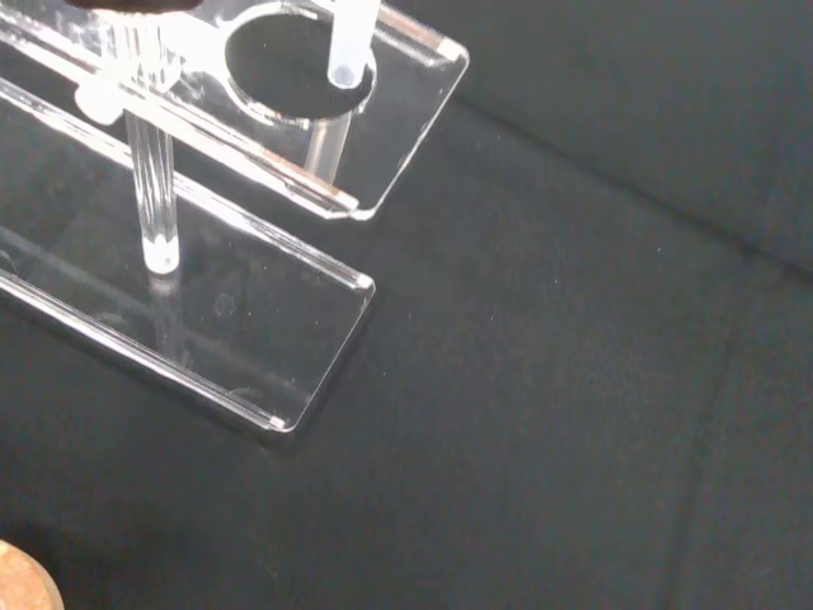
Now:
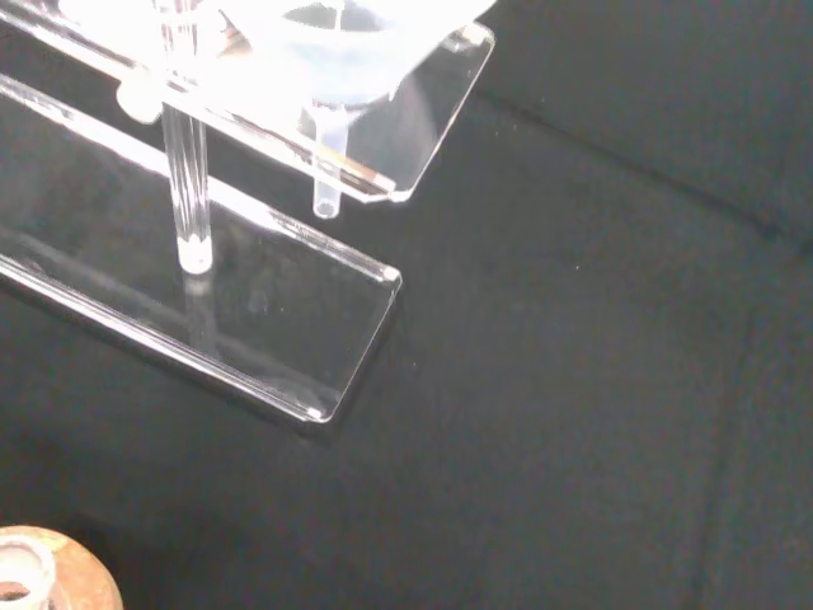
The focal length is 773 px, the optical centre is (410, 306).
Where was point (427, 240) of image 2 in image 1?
[403, 248]
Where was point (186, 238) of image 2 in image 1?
[151, 238]
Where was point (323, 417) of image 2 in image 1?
[286, 426]
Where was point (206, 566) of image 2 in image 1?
[157, 577]
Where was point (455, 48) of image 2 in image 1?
[429, 64]
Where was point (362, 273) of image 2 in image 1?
[335, 280]
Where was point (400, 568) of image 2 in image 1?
[358, 585]
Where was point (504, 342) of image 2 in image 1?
[477, 356]
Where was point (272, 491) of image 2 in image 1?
[230, 501]
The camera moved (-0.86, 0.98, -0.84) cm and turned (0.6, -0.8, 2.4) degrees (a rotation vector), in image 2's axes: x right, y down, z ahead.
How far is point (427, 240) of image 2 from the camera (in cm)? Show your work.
In image 1: (403, 248)
Lens distortion: small
With the camera's turn undone = (403, 248) rotated by (-0.6, 0.8, -2.4) degrees = (412, 256)
Shift in y = 256 − 240 = 16 px
Pixels from centre = 256 − 306 = -50 px
Depth = (focal length × move down − pixels from centre × move ahead) ÷ shift = (773 × 0.98 − (-50) × (-0.84)) ÷ 16 = (757.54 − 42) ÷ 16 = 715.54 ÷ 16 = 44.7 cm
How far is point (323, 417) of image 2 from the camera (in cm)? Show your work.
In image 1: (286, 426)
Lens distortion: small
With the camera's turn undone = (286, 426) rotated by (-0.6, 0.8, -2.4) degrees = (302, 439)
Shift in y = 439 − 417 = 22 px
Pixels from centre = 439 − 306 = 133 px
Depth = (focal length × move down − pixels from centre × move ahead) ÷ shift = (773 × 0.98 − 133 × (-0.84)) ÷ 22 = (757.54 − (-111.72)) ÷ 22 = 869.26 ÷ 22 = 39.5 cm
